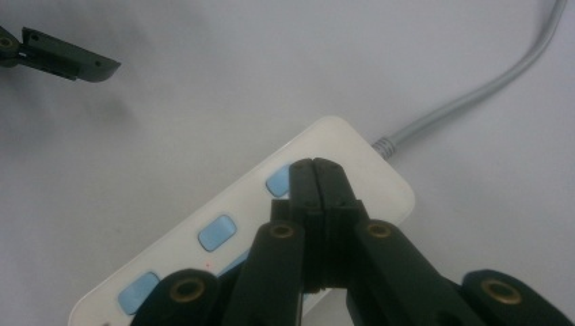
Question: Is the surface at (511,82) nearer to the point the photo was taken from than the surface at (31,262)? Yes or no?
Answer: no

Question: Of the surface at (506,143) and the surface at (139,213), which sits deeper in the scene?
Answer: the surface at (506,143)

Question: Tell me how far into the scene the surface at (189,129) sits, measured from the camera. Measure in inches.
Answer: 7.7 in

